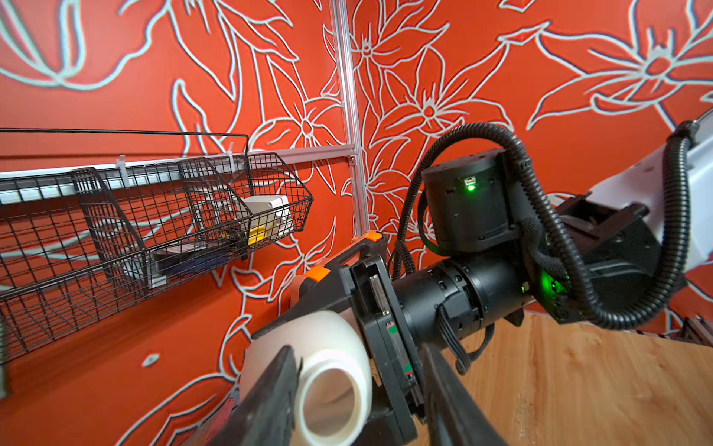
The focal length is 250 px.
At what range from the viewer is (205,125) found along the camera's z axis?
0.43 metres

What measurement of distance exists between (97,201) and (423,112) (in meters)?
0.65

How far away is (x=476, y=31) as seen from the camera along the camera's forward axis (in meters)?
0.56

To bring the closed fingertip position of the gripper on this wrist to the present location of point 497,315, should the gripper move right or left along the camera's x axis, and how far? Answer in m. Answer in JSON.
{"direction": "right", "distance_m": 0.097}

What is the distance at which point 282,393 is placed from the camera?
0.234 feet

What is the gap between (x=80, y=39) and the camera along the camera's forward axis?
0.30 m

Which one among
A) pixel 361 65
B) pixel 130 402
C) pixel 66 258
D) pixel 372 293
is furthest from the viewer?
pixel 361 65

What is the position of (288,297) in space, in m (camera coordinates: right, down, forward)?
(-0.172, 0.180, 0.591)

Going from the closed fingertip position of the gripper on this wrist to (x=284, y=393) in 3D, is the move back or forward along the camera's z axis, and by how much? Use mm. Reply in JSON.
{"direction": "back", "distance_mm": 24}

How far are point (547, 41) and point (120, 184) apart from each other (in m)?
0.76

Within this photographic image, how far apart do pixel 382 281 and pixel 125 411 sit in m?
0.44

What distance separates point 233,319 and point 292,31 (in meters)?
0.60

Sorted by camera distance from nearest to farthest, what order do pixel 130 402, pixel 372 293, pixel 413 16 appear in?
pixel 372 293 → pixel 130 402 → pixel 413 16

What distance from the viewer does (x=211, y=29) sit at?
428mm

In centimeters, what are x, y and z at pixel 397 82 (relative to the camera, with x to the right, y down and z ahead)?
(10.0, -33.7, 67.5)

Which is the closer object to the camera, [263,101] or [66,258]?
[66,258]

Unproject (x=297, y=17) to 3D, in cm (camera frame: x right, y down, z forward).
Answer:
(-15.0, -43.8, 58.9)

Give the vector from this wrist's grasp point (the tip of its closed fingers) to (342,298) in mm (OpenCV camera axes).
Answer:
(-12, -1, 66)

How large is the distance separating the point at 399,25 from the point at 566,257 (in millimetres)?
682

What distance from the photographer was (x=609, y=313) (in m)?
0.15

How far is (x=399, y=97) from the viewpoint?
68.2cm

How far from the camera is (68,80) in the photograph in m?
0.29

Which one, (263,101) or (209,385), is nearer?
(209,385)

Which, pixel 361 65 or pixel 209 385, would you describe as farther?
pixel 361 65

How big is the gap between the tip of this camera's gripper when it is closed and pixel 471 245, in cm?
11.2

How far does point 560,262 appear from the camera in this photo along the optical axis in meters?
0.16

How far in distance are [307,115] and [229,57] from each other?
20.7cm
